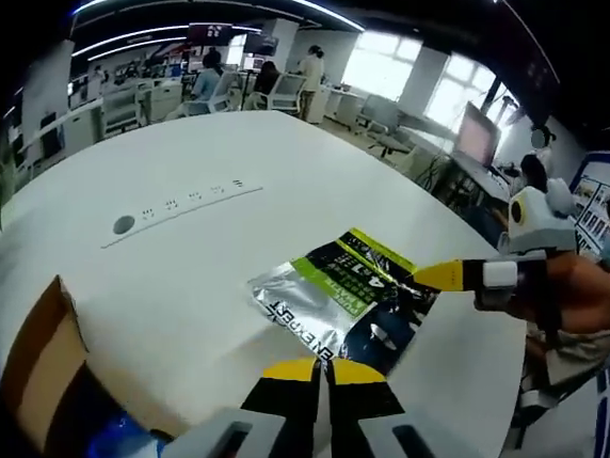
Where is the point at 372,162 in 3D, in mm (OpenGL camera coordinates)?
(202, 206, -647)

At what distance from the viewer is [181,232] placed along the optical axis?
27.4 centimetres

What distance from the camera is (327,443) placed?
0.123 metres

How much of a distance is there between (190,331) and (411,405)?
233 millimetres

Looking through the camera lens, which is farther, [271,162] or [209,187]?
[271,162]

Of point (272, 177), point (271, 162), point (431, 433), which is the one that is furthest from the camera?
point (271, 162)

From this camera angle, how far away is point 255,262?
0.263 metres

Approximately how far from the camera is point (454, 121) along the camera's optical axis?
9.821 feet

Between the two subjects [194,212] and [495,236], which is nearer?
[194,212]

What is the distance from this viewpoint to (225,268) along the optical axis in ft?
0.809

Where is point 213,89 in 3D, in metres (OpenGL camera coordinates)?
(-0.915, 1.389, -1.771)

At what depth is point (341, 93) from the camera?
3582 mm

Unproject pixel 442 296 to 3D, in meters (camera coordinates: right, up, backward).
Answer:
(0.207, -0.098, -0.283)

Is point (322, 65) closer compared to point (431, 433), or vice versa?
point (431, 433)

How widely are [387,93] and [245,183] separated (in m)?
4.363

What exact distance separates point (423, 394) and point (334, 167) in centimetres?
49.8

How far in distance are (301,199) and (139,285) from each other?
28.7 cm

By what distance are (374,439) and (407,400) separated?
192 millimetres

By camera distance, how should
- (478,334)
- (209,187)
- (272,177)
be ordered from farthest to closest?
(272,177) → (209,187) → (478,334)

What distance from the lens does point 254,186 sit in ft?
1.286

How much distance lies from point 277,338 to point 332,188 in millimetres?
323

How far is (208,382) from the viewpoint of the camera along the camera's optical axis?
0.147 metres

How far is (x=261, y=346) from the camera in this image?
0.186m
